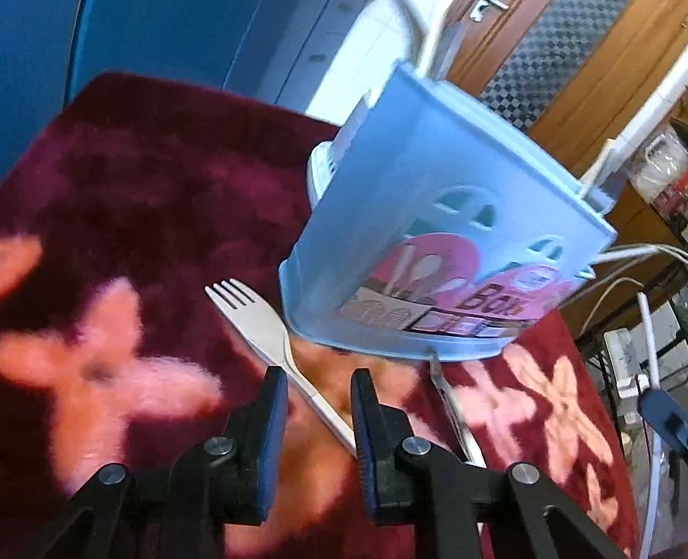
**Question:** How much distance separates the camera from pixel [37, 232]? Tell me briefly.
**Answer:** Pixel [37, 232] appears at a camera distance of 14 cm.

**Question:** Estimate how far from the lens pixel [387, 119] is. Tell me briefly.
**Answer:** From where the picture was taken, pixel [387, 119] is about 13 cm away.

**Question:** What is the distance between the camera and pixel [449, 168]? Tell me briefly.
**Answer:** Seen from the camera, pixel [449, 168] lies at a depth of 12 cm.

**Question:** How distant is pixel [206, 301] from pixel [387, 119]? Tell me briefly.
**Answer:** The Euclidean distance from pixel [387, 119] to pixel [206, 301] measures 12 cm.

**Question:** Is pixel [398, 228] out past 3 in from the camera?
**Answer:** yes

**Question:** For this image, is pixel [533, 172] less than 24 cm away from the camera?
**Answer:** yes

